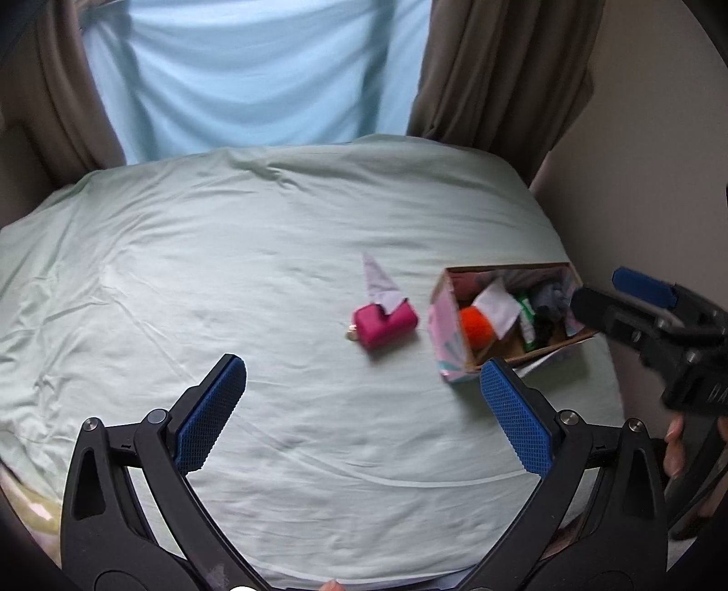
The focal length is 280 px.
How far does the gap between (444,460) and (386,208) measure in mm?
528

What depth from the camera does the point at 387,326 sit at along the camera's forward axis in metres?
0.444

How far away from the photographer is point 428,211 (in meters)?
0.641

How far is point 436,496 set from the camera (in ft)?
1.069

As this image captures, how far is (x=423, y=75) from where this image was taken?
2.124 ft

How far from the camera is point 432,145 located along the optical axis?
0.736m

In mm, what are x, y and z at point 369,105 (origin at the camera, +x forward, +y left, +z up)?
(876, -19, 635)

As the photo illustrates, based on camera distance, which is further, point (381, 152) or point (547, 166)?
point (547, 166)

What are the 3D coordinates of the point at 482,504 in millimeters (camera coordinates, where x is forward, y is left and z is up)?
(314, -191, -358)

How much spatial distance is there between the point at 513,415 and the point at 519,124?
1.048 meters

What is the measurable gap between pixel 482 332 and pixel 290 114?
3.027 feet

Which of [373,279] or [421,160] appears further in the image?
[421,160]

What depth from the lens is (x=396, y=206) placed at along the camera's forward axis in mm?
641

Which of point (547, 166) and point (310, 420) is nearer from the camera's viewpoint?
point (310, 420)

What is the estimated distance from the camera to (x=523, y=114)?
0.738 m

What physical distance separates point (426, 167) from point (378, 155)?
0.131 meters

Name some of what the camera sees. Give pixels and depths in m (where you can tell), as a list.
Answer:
- pink tissue pouch (386,322): 0.446 m
- wall (660,159)
- pale green bed sheet (228,273): 0.502 m
- orange pom-pom (476,325): 0.417 m
- cardboard box (448,328): 0.421 m

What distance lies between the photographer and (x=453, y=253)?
0.584 metres
